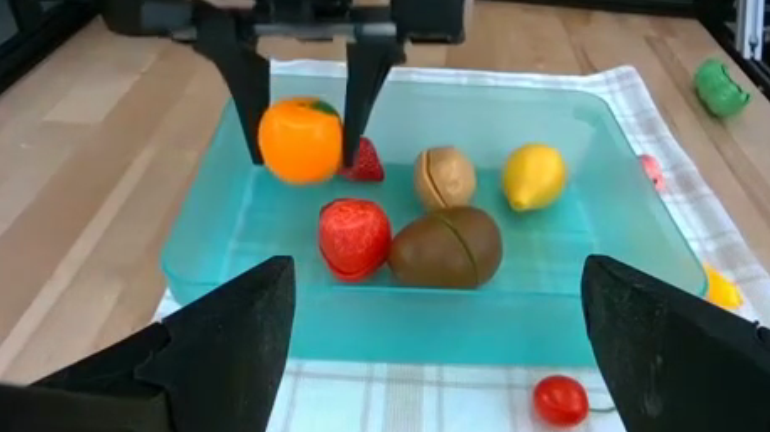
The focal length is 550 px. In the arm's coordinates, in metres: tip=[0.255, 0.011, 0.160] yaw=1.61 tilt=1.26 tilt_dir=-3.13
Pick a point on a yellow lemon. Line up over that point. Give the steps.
Yellow lemon: pixel (533, 173)
Where the gripper would land: below the picture
Offset right in the picture ≈ 0.092 m
Offset up in the picture ≈ 0.215 m
Picture right, in the arm's axes = (cos(yaw), sin(yaw)) = (cos(1.61), sin(1.61)) = (-0.039, 0.999)
Picture up, in the arm's axes = (-sin(yaw), cos(yaw)) = (-0.999, -0.039)
Move = offset right × picture right + offset up × picture up = 0.092 × (-0.039, 0.999) + 0.215 × (-0.999, -0.039) = (-0.218, 0.084) m
New position = tip + move = (0.255, 0.011) + (-0.218, 0.084) = (0.037, 0.095) m
Length of the move = √((-0.218)² + 0.084²) = 0.234 m
Lined up before moving (within 0.02 m)? 0.234 ≥ 0.02, so no
